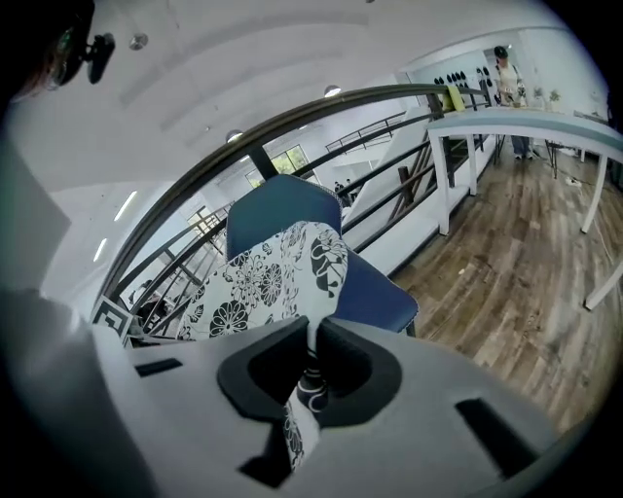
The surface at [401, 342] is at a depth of 0.061 m.
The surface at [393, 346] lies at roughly 0.059 m from the camera.
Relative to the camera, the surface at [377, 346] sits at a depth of 0.061 m.
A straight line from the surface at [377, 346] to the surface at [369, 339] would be 0.006 m long.
